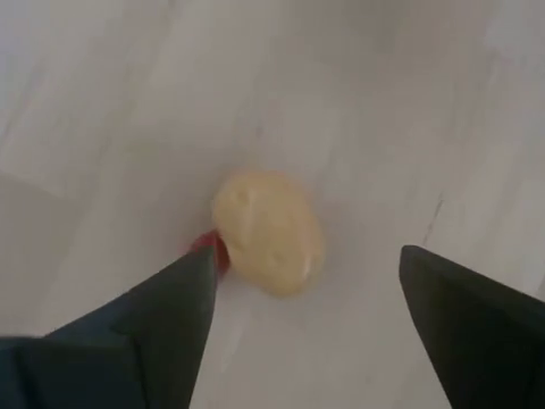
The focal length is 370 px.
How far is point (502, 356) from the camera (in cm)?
6.3
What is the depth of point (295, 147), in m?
0.183
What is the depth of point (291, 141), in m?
0.182
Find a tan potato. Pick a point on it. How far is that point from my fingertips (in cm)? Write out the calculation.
Where the fingertips would meet: pixel (302, 265), depth: about 10.9 cm
Tan potato: pixel (266, 222), depth: about 14.9 cm
Ahead = object depth - fingertip depth = 14.9 - 10.9 = 4.0 cm
Right of the fingertips: about -1.1 cm
Down from the fingertips: about -1.1 cm
Straight-line distance = sqrt(ahead^2 + right^2 + down^2) = sqrt(4.0^2 + (-1.1)^2 + (-1.1)^2) = 4.3 cm
